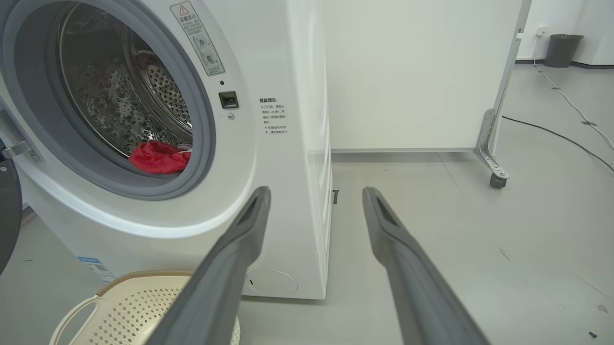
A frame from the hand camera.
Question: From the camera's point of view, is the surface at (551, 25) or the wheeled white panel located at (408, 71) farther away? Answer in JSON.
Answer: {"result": "surface at (551, 25)"}

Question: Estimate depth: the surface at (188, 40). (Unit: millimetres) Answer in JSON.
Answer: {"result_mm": 261}

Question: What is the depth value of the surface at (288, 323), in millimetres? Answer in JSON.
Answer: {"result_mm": 487}

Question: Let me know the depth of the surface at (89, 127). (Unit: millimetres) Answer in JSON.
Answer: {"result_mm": 431}

